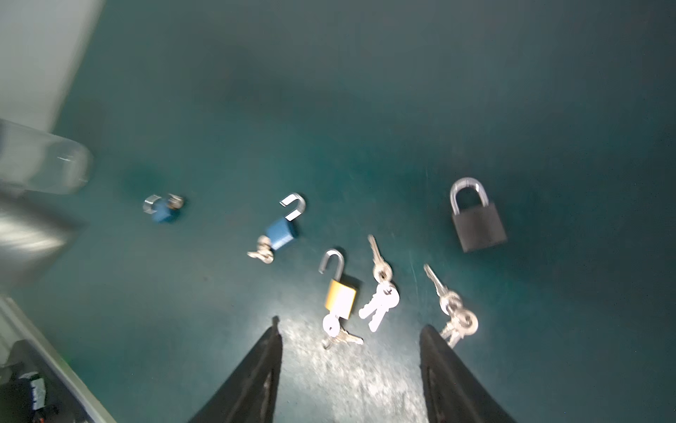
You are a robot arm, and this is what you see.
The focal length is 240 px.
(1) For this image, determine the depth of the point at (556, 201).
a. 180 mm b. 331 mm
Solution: a.
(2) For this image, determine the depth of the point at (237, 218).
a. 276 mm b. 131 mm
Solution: a.
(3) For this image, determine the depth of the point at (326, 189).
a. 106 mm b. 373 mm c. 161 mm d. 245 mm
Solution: d.
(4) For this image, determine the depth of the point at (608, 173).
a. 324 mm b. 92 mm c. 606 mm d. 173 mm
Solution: d.
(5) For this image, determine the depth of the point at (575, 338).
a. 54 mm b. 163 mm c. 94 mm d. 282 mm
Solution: b.
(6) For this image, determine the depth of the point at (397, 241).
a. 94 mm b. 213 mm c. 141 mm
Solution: b.
